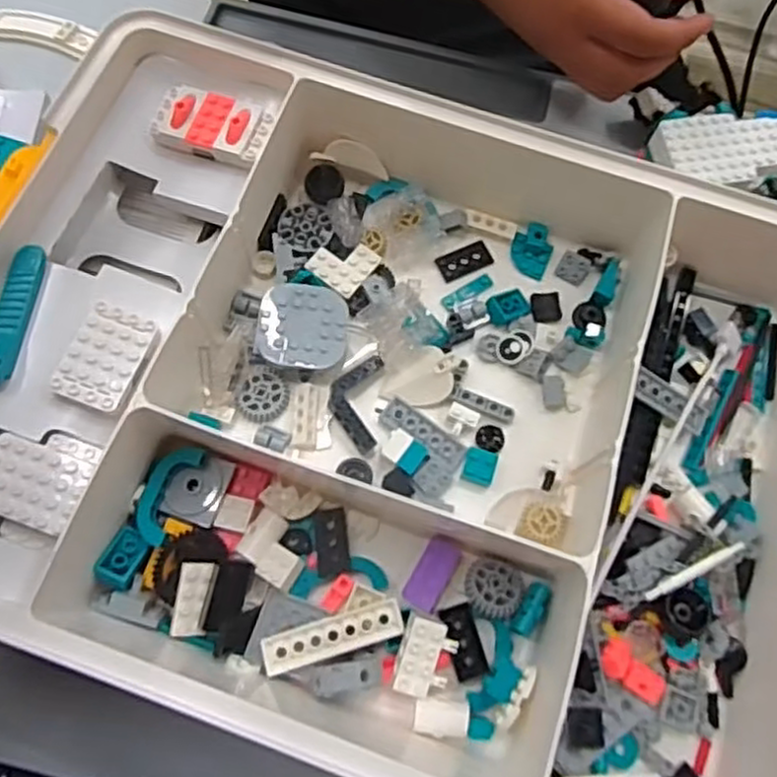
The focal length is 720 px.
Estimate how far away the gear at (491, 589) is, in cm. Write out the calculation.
Opposite edges: (493, 558), (493, 622)
Actual size ≈ 3.1 cm
Apparent size = 622 - 558 = 64 px
Depth = focal length * actual size / apparent size = 720 * 3.1 / 64 = 34.9 cm
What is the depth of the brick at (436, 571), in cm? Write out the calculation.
Opposite edges: (450, 539), (415, 613)
Actual size ≈ 3.9 cm
Apparent size = sqrt((450 - 415)^2 + (613 - 539)^2) = 82 px
Depth = focal length * actual size / apparent size = 720 * 3.9 / 82 = 34.2 cm
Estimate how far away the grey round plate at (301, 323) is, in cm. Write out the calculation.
Opposite edges: (254, 331), (348, 331)
Actual size ≈ 5.0 cm
Apparent size = 348 - 254 = 94 px
Depth = focal length * actual size / apparent size = 720 * 5.0 / 94 = 38.3 cm
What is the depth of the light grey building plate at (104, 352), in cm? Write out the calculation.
Opposite edges: (128, 312), (80, 408)
Actual size ≈ 4.9 cm
Apparent size = sqrt((128 - 80)^2 + (408 - 312)^2) = 107 px
Depth = focal length * actual size / apparent size = 720 * 4.9 / 107 = 33.0 cm
